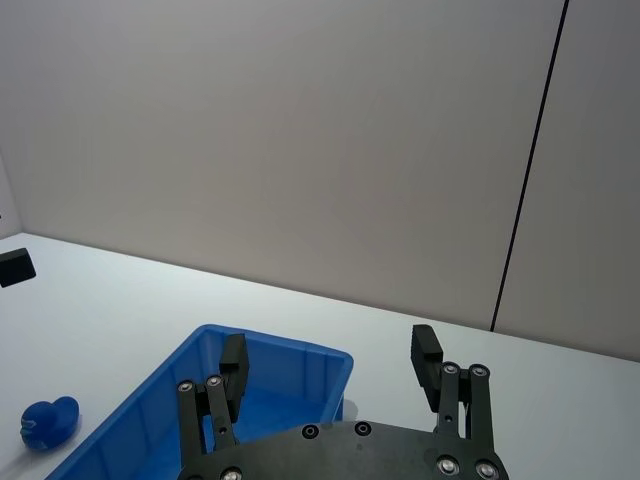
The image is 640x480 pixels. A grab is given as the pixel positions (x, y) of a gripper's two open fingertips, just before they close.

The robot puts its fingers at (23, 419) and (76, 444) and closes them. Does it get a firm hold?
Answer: Yes

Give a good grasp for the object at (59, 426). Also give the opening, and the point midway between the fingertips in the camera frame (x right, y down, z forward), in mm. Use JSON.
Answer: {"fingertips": [[14, 429], [92, 426]], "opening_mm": 73, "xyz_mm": [-256, 181, 378]}

